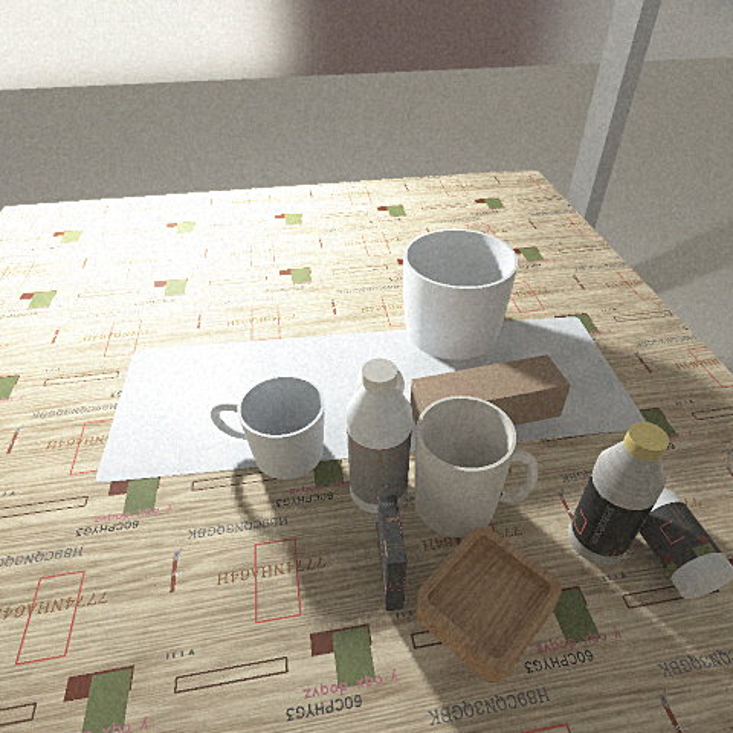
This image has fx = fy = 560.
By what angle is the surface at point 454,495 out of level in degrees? 89
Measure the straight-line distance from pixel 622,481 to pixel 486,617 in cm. 16.1
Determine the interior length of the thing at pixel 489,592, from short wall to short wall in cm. 8.4
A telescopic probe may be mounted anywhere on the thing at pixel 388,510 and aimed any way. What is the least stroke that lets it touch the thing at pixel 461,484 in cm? 3.5
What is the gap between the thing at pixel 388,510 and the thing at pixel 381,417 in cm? 3.5
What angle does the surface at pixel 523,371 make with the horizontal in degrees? 0
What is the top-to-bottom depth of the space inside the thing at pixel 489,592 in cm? 1.7
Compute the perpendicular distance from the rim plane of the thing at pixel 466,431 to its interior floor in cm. 10.0
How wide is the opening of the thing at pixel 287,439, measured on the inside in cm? 8.2
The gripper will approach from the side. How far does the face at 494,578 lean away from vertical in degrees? 90
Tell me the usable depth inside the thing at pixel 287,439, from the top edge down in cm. 7.1
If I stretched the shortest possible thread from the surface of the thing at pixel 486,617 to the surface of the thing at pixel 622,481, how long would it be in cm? 5.1
